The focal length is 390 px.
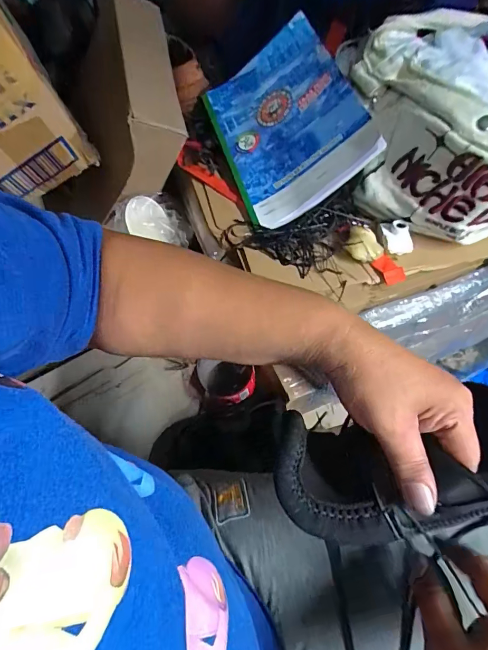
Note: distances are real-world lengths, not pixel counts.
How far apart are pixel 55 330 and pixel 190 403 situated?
514 millimetres

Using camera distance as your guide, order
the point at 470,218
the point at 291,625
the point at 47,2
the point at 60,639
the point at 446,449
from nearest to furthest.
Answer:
the point at 60,639
the point at 446,449
the point at 291,625
the point at 470,218
the point at 47,2

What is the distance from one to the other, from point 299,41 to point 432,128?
0.22m

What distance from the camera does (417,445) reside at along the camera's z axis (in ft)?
0.76

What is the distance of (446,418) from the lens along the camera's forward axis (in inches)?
8.94

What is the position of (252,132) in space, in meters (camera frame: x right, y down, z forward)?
(0.011, -0.250, 0.506)

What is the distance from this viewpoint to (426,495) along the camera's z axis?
0.23m

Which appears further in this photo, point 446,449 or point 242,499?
point 242,499

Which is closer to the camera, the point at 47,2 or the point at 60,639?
the point at 60,639

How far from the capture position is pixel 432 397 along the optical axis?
0.758 ft

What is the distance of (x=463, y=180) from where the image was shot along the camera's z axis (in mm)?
377

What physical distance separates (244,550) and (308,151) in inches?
16.30

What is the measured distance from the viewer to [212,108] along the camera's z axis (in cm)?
53.7

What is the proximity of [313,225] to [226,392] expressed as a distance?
0.33 metres

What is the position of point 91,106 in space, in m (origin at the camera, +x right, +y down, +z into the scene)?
(-0.309, -0.443, 0.788)

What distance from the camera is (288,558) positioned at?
0.31m

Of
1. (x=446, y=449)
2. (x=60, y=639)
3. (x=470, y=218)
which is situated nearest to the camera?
(x=60, y=639)

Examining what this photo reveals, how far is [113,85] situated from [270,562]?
2.548 ft

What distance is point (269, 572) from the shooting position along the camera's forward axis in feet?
1.00

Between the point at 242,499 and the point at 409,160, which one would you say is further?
the point at 409,160

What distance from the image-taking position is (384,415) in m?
0.23

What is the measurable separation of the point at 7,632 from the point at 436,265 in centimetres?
46.3

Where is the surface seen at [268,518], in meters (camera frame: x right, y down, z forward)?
(0.020, 0.164, 0.329)
